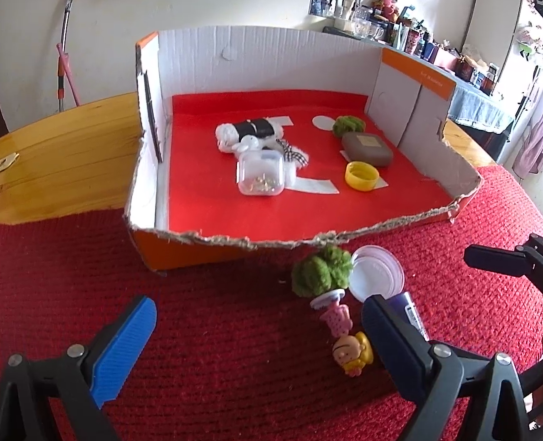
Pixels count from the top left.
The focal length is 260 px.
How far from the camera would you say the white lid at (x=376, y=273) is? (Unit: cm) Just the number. 16
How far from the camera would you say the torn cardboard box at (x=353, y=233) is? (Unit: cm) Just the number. 13
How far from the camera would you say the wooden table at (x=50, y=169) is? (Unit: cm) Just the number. 20
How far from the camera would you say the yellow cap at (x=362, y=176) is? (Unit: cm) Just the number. 23
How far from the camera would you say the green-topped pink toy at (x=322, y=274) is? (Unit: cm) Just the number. 13
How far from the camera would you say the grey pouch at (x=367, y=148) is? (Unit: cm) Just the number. 23
